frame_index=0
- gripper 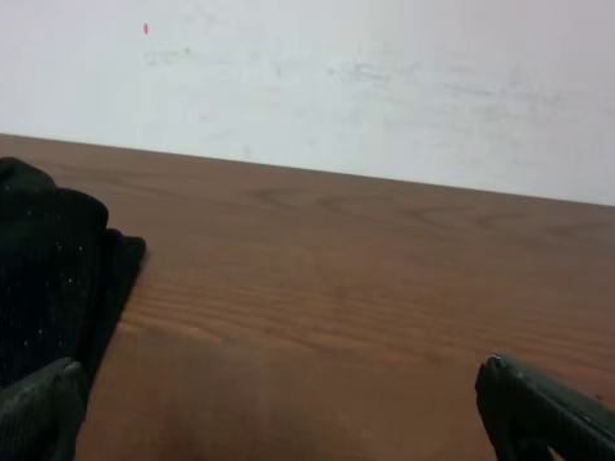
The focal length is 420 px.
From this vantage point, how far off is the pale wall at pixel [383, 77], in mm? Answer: ~547 mm.
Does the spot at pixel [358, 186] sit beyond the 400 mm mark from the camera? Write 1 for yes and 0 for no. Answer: 1
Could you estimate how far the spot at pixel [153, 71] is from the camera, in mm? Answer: ~537 mm.
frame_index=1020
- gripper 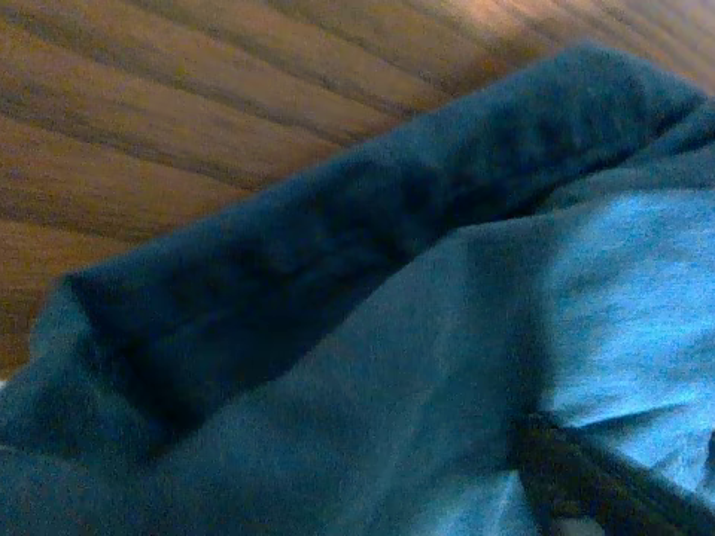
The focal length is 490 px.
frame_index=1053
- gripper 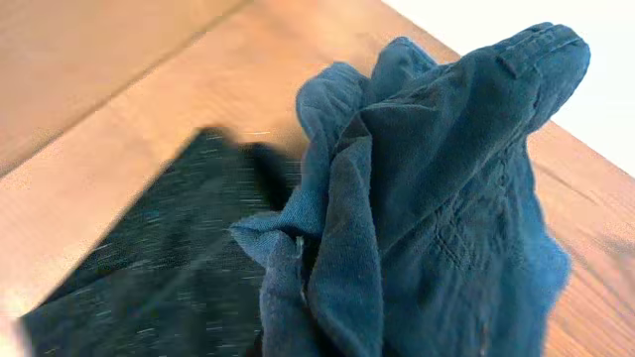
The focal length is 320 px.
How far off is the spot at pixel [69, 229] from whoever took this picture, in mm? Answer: ~308 mm.
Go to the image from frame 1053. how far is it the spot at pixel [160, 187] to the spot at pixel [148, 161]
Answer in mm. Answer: ~34 mm.
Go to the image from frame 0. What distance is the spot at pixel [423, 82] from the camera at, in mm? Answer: ~551 mm.
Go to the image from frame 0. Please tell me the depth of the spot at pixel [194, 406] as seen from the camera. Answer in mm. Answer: ~265 mm.
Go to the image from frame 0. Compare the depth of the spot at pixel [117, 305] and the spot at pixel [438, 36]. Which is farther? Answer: The spot at pixel [438, 36].
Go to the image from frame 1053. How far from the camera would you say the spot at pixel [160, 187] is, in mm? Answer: ~329 mm.
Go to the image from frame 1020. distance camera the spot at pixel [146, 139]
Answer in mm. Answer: ~81 mm.
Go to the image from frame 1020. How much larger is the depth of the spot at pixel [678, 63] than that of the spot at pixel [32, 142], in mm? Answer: ~103 mm.
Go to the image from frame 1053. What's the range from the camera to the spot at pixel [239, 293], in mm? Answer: ~298 mm.
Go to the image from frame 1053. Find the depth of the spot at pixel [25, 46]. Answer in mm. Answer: ~287 mm.
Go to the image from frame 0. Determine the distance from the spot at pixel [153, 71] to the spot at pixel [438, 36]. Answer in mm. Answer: ~368 mm.
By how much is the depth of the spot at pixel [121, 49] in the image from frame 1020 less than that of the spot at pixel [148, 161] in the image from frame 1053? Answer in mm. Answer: 263 mm.
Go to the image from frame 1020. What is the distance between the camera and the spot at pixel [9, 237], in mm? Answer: ~73 mm.
